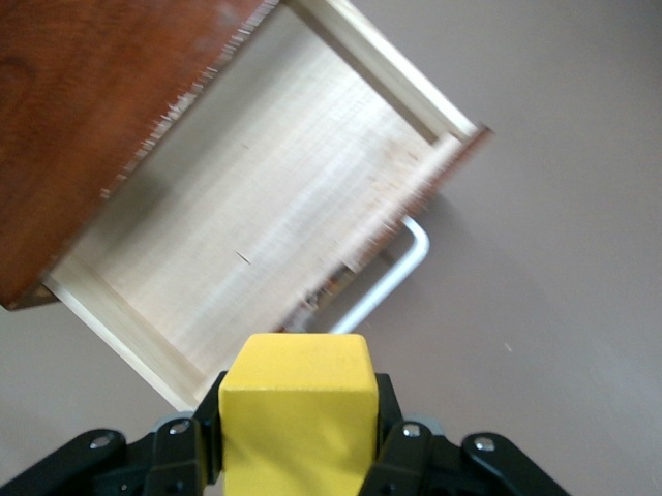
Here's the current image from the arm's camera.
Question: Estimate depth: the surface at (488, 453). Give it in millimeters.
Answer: 102mm

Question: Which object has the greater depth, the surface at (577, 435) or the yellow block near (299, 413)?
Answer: The surface at (577, 435)

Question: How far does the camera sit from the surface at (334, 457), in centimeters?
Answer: 12.3cm

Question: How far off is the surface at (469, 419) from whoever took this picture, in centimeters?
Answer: 46.6cm

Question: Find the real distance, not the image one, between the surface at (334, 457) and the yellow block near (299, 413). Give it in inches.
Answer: 0.7in

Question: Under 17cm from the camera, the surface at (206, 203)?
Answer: No

